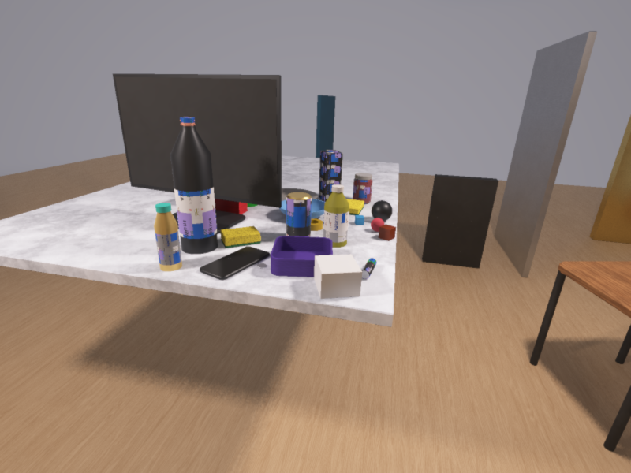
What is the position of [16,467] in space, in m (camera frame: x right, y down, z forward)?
(-0.850, 0.657, 1.002)

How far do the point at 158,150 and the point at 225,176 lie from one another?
0.780 ft

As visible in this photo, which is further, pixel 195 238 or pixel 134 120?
pixel 134 120

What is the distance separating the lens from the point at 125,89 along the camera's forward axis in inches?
39.72

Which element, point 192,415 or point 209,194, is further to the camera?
point 192,415

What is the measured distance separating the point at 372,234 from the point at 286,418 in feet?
2.266

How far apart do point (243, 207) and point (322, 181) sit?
1.070 ft

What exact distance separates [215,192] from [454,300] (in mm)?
1459

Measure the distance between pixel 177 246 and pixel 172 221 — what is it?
0.190 feet

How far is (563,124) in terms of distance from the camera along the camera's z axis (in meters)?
1.864

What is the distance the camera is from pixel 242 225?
1052mm

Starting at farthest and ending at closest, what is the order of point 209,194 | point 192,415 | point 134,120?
point 192,415 → point 134,120 → point 209,194

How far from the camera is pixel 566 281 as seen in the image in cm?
217.0

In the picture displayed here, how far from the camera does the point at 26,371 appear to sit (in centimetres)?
134.1

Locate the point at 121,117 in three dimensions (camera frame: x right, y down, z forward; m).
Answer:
(-0.580, -0.354, 1.050)

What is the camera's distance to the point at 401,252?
250.2 cm

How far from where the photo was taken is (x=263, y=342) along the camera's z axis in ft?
5.057

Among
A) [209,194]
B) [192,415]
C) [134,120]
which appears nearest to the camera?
[209,194]

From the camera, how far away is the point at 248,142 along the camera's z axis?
3.032ft

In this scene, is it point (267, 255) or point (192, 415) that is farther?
point (192, 415)

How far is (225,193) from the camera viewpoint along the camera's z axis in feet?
3.296

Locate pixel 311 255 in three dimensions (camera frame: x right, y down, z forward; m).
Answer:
(-0.009, 0.047, 0.854)

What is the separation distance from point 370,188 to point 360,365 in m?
0.715
